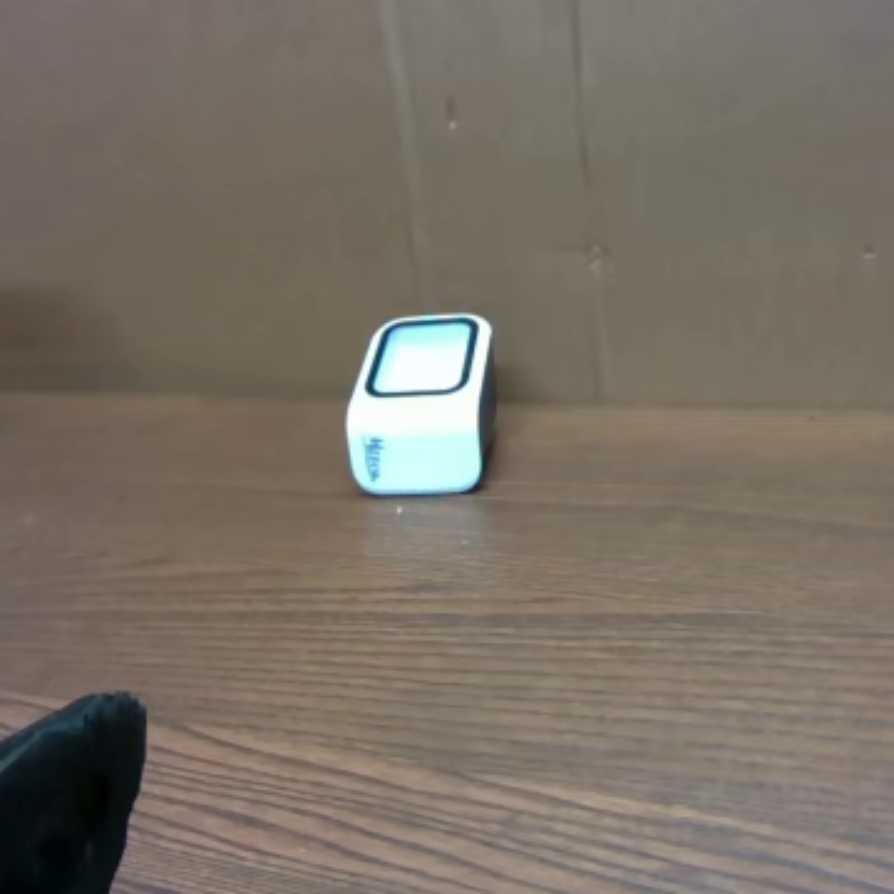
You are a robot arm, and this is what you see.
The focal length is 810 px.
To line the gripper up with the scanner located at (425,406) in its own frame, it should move 3 in to the left and 5 in down.
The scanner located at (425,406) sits 21 in from the camera.
